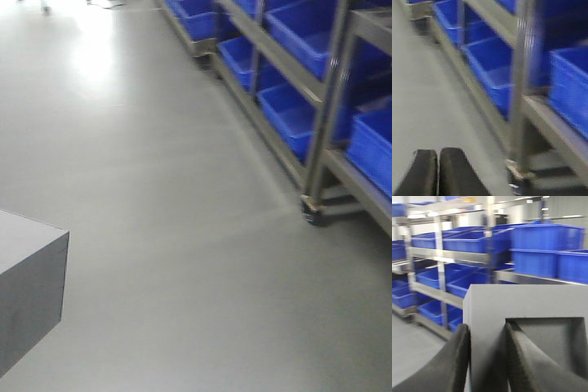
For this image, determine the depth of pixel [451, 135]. 173 cm
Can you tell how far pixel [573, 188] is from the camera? 150 cm
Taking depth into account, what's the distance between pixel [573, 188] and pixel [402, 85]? 100 cm
